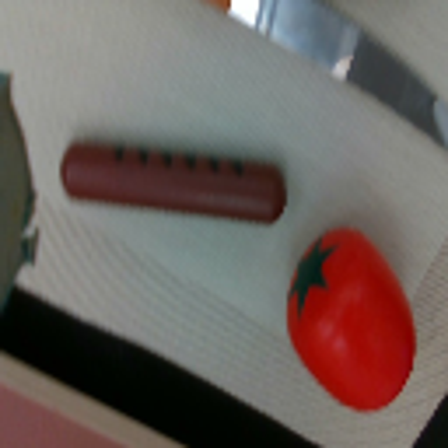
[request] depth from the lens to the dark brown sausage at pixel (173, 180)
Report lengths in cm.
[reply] Around 19.0 cm.
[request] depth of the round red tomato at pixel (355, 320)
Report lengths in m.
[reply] Approximately 0.176 m.
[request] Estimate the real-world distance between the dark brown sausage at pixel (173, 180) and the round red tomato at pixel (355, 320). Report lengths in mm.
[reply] My estimate is 90 mm.
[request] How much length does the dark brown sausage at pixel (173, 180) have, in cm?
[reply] close to 10.1 cm
